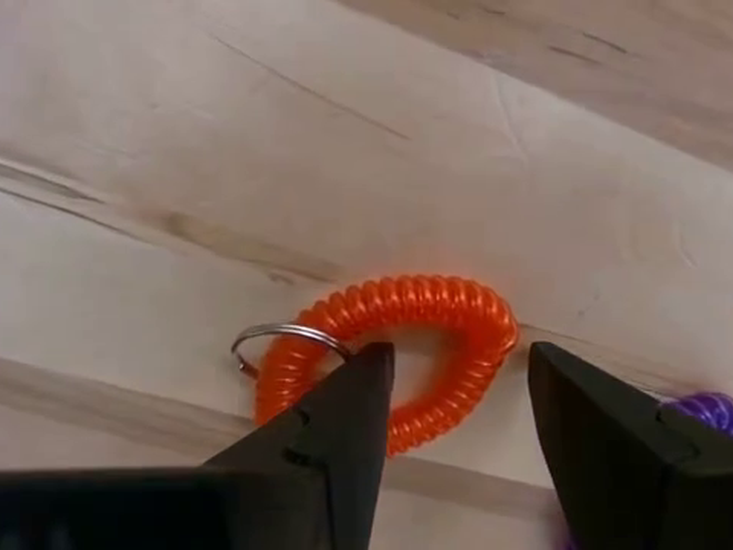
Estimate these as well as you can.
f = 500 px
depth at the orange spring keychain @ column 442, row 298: 9.3 cm
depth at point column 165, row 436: 11.6 cm
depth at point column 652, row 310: 9.8 cm
